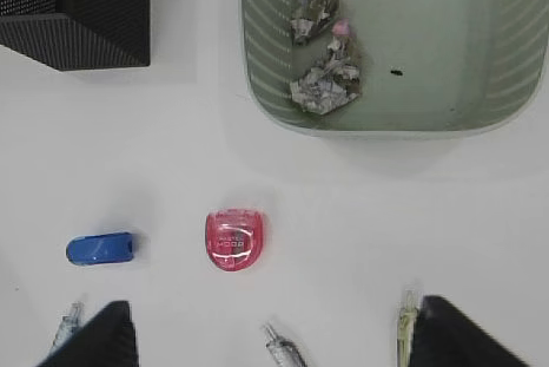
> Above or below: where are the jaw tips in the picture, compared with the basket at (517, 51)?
below
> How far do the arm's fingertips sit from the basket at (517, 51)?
0.266 m
